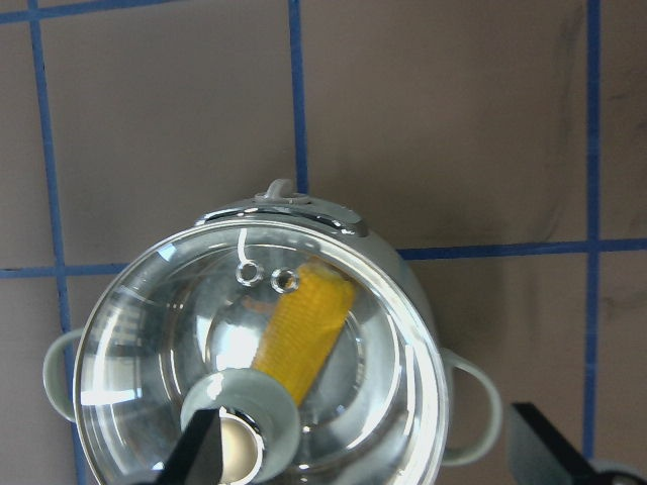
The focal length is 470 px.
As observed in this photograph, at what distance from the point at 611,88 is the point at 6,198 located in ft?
1.74

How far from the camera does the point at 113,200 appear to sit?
16.51 inches

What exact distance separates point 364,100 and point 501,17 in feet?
0.40

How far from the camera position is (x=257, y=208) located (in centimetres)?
29.7

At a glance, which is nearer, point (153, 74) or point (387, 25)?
point (387, 25)

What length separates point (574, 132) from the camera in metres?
0.37

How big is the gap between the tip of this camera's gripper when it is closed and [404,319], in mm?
128

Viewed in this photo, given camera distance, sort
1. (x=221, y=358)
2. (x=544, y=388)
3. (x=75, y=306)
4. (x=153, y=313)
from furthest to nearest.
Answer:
1. (x=75, y=306)
2. (x=544, y=388)
3. (x=221, y=358)
4. (x=153, y=313)

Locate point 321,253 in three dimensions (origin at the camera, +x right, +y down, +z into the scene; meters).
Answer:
(-0.005, 0.008, 0.287)

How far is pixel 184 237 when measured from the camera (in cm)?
28.5

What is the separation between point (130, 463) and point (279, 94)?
0.29 metres

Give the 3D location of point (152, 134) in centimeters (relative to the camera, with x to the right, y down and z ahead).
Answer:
(-15.5, -9.2, 40.9)

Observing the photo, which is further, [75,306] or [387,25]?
[75,306]

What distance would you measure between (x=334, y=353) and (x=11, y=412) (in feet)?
1.12

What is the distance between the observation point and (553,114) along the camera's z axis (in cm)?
36.8

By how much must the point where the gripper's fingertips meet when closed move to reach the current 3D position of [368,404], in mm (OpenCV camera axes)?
(18, 64, 190)

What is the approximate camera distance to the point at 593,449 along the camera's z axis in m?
0.39

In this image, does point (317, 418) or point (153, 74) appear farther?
point (153, 74)

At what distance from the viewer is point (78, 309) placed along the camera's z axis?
1.427 feet

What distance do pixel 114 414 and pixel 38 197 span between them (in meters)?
0.24

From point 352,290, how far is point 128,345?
154mm

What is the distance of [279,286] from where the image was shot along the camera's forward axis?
1.096 ft

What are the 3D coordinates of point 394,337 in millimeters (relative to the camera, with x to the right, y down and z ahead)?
(46, 70, 332)

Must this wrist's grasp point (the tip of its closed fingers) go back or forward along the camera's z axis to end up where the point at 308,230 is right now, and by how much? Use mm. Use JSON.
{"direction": "forward", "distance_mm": 119}

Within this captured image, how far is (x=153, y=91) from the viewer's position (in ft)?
1.33

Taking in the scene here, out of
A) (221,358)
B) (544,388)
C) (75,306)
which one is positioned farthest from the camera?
(75,306)

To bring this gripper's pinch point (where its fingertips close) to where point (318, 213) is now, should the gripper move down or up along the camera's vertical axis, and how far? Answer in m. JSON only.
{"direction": "up", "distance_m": 0.076}
